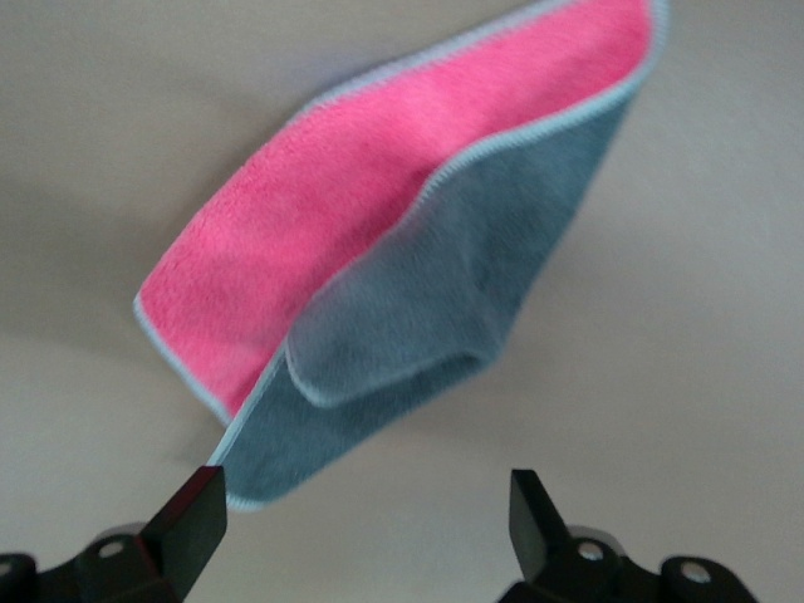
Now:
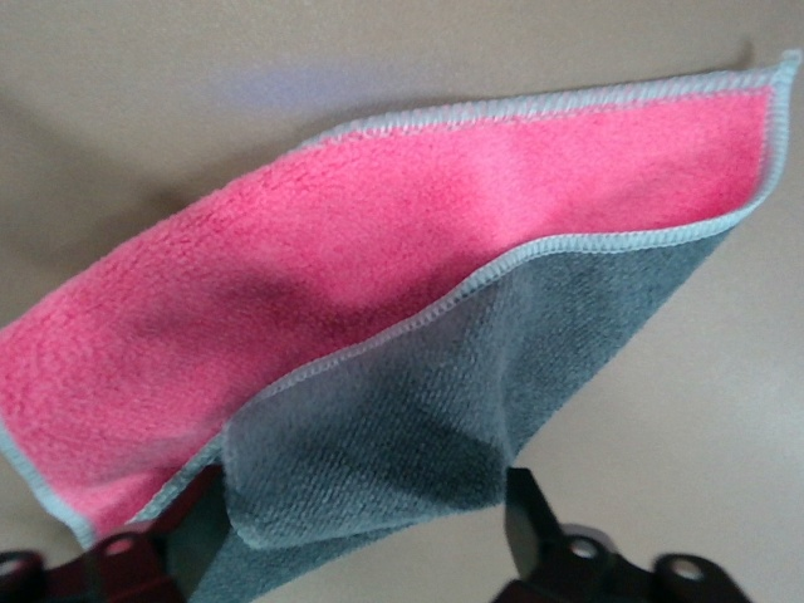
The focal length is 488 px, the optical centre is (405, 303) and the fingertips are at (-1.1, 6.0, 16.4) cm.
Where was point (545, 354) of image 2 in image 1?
[507, 234]
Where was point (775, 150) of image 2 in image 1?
[655, 22]
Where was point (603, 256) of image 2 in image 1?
[526, 146]
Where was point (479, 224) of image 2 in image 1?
[423, 147]
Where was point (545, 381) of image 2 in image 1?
[513, 256]
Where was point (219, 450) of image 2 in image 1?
[285, 344]
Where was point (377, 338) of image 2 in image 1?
[373, 247]
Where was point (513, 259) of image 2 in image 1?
[454, 166]
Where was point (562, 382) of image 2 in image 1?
[527, 255]
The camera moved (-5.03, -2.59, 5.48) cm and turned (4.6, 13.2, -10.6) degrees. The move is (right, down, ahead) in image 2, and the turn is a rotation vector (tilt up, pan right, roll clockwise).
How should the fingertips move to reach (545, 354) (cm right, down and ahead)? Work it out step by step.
Same point in image 1: (507, 234)
Lens distortion: small
With the camera's turn undone = (507, 234) rotated by (-4.6, -13.2, 10.6) degrees = (400, 284)
Disparity in x = 400 - 545 = -145 px
Pixels from centre = 400 - 405 = -5 px
Depth = (focal length * move right - pixels from centre * move ahead) / disparity = (488 * (-5.03) - (-5) * 5.48) / (-145) = (-2454.64 - (-27.4)) / (-145) = -2427.24 / (-145) = 16.7 cm
Right of the camera = (x - centre x) * depth / focal length = (545 - 405) * 16.7 / 488 = 4.8 cm
Down from the camera = (y - centre y) * depth / focal length = (354 - 303) * 16.7 / 488 = 1.7 cm
From the fingertips = (right, down, depth) - fingertips = (4.8, 1.7, 16.7) - (-1.1, 6.0, 16.4) = (5.9, -4.3, 0.3) cm
Would the fingertips close on that exact spot? no
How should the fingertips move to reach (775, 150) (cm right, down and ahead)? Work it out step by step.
Same point in image 1: (655, 22)
Lens distortion: small
With the camera's turn undone = (655, 22) rotated by (-4.6, -13.2, 10.6) degrees = (557, 128)
Disparity in x = 557 - 775 = -218 px
Pixels from centre = 557 - 405 = 152 px
Depth = (focal length * move right - pixels from centre * move ahead) / disparity = (488 * (-5.03) - 152 * 5.48) / (-218) = (-2454.64 - 832.96) / (-218) = -3287.6 / (-218) = 15.1 cm
Right of the camera ~ 11.6 cm
Down from the camera ~ -4.8 cm
From the fingertips = (right, down, depth) - fingertips = (11.6, -4.8, 15.1) - (-1.1, 6.0, 16.4) = (12.7, -10.8, -1.3) cm
Would the fingertips close on that exact spot? no
